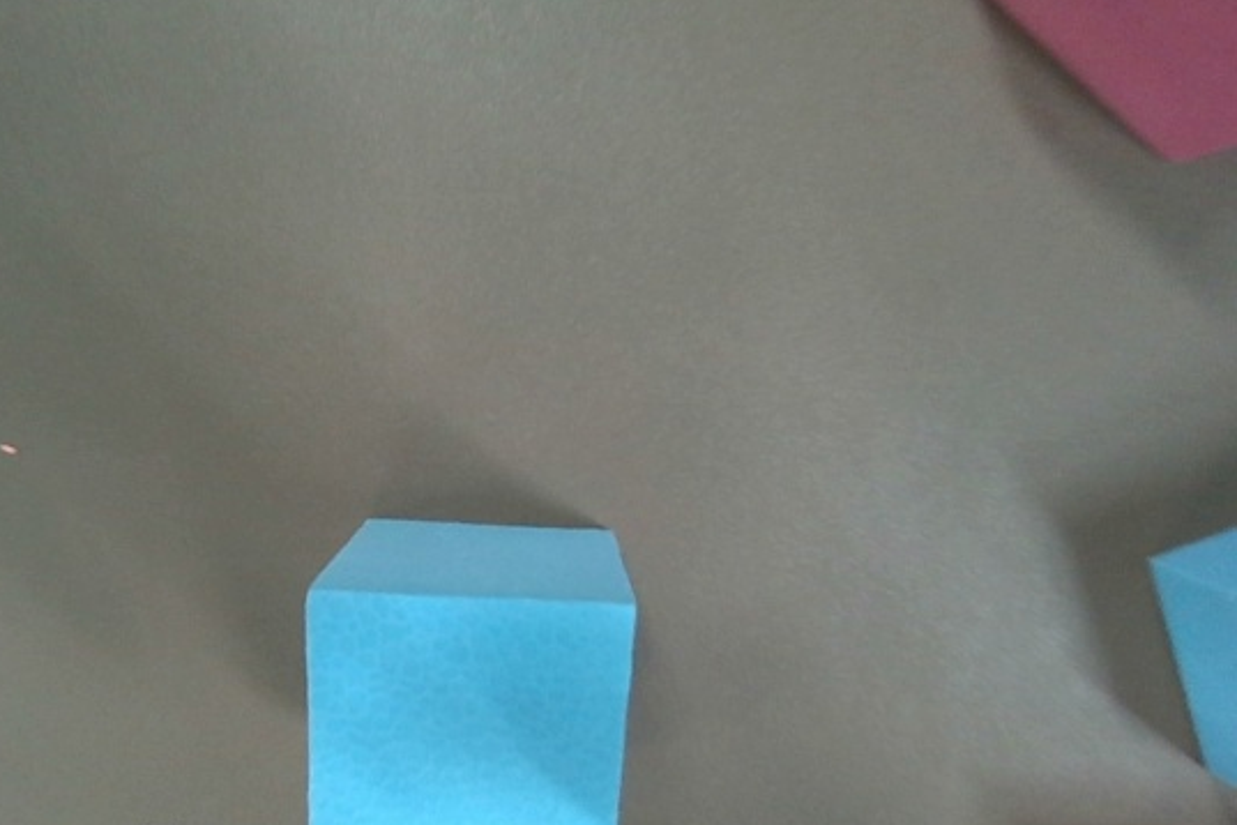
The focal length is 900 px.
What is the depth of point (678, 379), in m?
0.204
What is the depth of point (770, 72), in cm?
18.9
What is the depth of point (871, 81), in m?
0.188
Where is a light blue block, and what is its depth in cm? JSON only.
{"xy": [471, 720], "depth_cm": 15.5}
